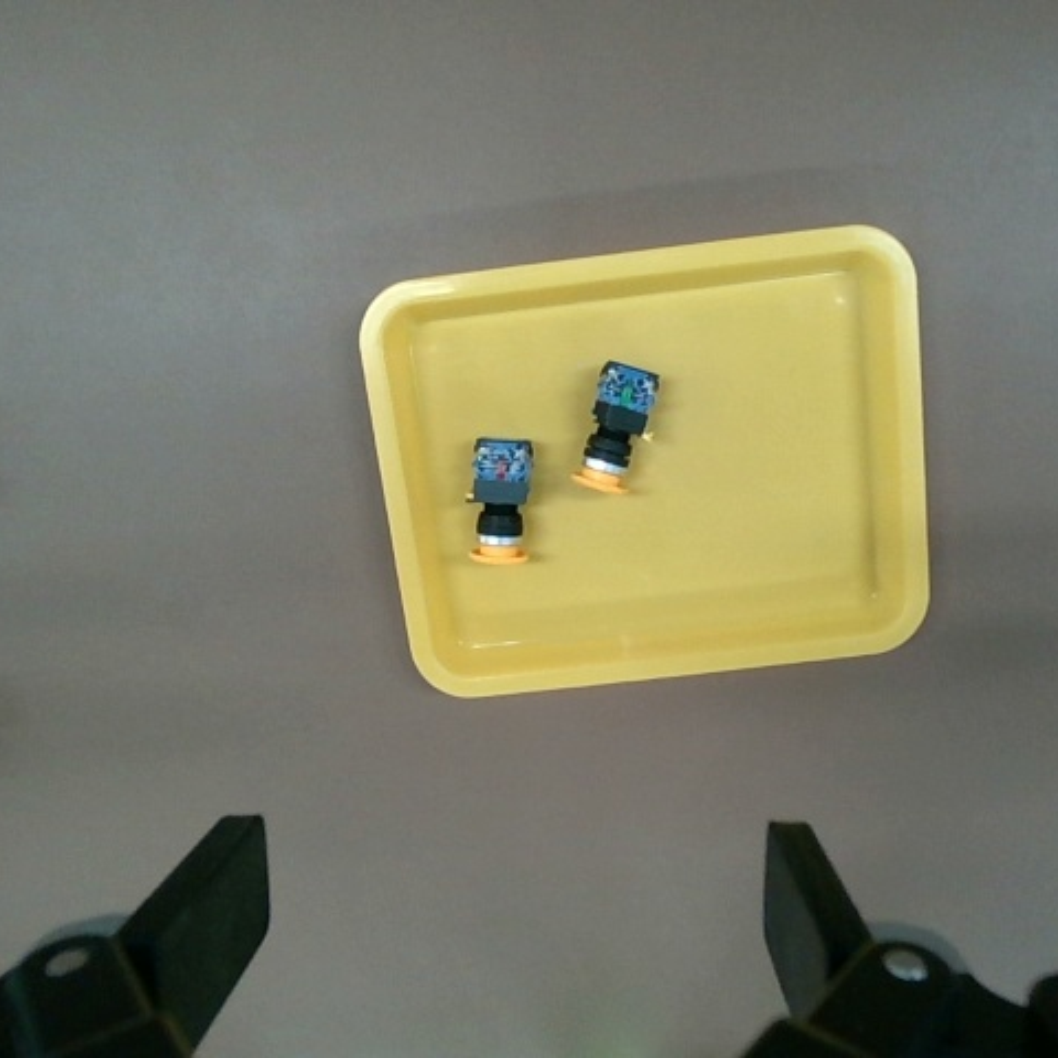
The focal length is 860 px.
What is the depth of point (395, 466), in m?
0.524
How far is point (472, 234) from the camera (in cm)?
52.6
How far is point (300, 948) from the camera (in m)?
0.631
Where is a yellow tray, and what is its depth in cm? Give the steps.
Position in the image: (428, 644)
Edge pixels: (384, 497), (924, 432)
Apparent span = √((924 - 384)² + (497 - 432)²) = 544 px
Actual span ≈ 33.7 cm
Depth = focal length × actual span / apparent span = 860 × 33.7 / 544 = 53.3 cm
